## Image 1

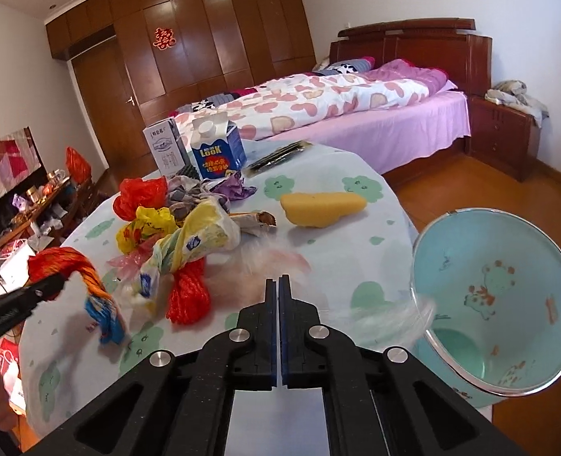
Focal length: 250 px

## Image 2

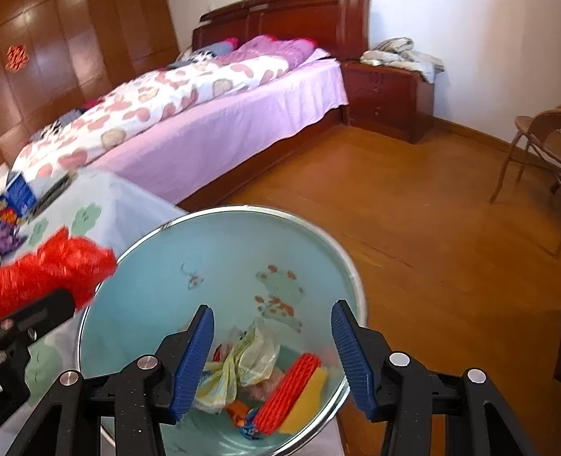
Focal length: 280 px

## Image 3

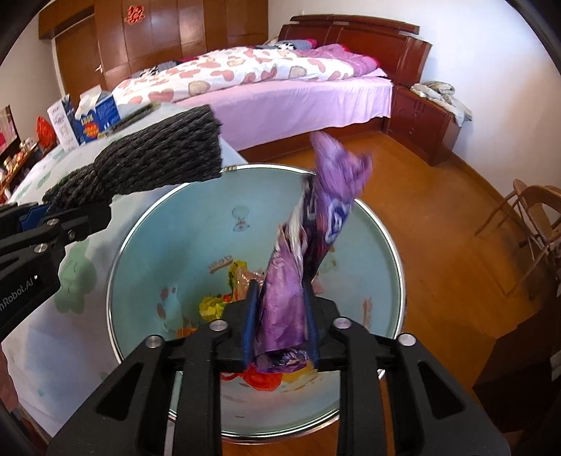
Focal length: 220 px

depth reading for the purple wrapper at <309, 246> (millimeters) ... 115
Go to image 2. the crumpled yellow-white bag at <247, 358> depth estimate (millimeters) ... 295
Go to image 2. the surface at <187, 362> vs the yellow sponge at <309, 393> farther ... yellow sponge at <309, 393>
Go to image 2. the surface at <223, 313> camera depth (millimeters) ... 328
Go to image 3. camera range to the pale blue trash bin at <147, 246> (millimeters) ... 166
